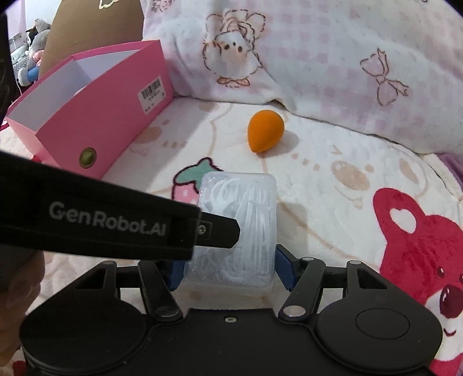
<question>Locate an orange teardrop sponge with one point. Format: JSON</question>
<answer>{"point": [265, 134]}</answer>
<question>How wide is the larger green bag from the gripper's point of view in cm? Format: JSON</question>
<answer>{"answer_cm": null}</answer>
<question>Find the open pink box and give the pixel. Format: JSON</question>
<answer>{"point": [95, 113]}</answer>
